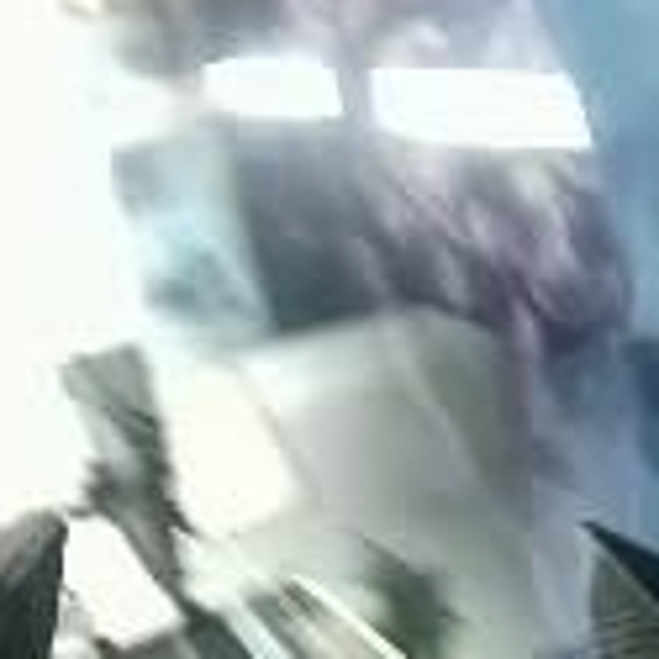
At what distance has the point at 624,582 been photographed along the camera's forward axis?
14.9 centimetres

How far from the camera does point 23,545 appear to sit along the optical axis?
146 mm

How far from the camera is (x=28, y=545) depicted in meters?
0.147

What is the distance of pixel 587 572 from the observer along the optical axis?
166 millimetres
